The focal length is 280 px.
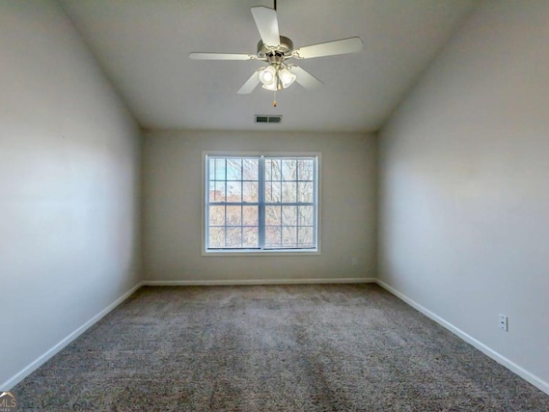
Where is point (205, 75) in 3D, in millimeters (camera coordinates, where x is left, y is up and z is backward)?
(795, 1502, -3244)

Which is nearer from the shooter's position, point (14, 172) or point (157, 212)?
point (14, 172)

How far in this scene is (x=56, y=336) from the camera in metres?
2.31

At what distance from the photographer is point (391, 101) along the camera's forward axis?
151 inches

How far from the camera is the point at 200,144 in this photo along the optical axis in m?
4.40

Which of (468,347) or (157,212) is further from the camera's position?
(157,212)

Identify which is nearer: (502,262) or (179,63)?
(502,262)

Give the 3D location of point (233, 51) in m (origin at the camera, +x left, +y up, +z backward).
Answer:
(0.43, 1.60, -2.92)

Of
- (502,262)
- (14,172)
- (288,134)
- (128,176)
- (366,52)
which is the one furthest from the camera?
(288,134)

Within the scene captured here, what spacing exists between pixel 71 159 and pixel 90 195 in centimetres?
45

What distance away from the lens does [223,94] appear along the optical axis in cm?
357

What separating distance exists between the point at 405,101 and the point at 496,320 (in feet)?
8.67

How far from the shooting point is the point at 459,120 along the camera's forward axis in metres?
2.77

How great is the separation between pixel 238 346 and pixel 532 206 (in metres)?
2.49

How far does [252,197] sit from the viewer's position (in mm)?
4591

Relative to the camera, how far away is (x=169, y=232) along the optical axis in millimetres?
4344

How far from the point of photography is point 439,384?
78.7 inches

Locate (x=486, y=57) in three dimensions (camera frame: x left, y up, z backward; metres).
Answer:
(-1.78, 1.25, -2.46)

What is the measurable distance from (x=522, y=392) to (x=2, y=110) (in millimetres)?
3903

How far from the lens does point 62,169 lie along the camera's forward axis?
2403mm

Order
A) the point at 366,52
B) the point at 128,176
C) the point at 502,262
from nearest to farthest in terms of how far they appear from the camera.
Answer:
1. the point at 502,262
2. the point at 366,52
3. the point at 128,176

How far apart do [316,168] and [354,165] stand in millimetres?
603

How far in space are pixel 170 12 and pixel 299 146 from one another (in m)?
2.56
